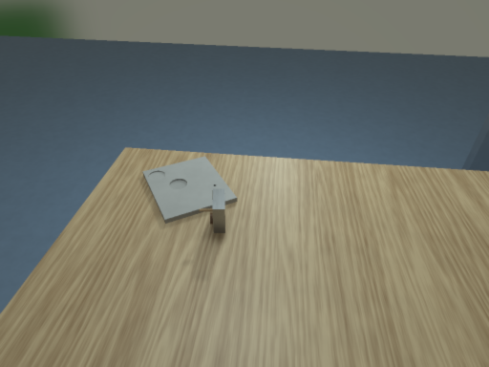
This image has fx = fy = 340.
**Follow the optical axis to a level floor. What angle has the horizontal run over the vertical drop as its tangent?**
About 53 deg.

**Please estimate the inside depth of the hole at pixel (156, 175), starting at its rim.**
About 0.3 cm.

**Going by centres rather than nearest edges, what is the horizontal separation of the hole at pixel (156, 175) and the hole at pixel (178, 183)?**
About 6.7 cm.

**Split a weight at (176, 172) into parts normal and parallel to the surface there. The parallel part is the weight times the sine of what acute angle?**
About 0 deg.

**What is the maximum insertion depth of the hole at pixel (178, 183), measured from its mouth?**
About 0.5 cm.

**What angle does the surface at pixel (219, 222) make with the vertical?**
About 0 deg.

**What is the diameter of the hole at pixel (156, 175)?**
About 4.1 cm.

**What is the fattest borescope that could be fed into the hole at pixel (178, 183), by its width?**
About 4.2 cm.

